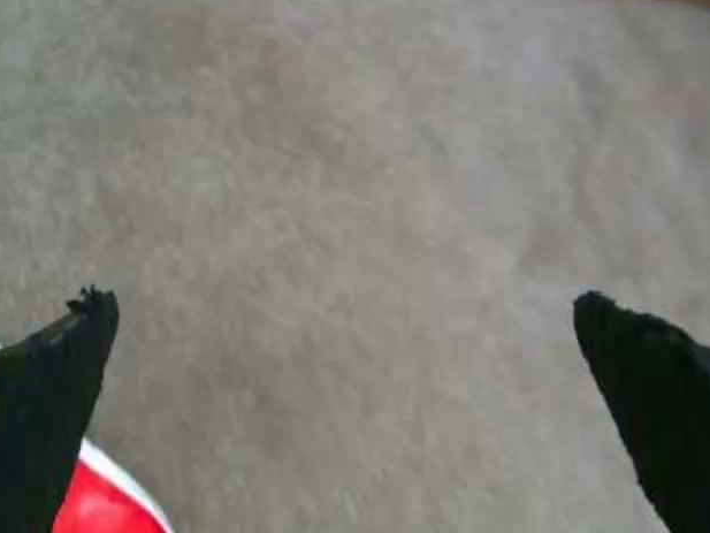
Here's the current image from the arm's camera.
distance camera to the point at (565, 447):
15.7 inches.
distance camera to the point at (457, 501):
13.5 inches.
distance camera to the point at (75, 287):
11.1 inches.
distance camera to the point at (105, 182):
12.3 inches.
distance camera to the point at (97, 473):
9.6 inches.
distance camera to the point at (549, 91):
21.7 inches.
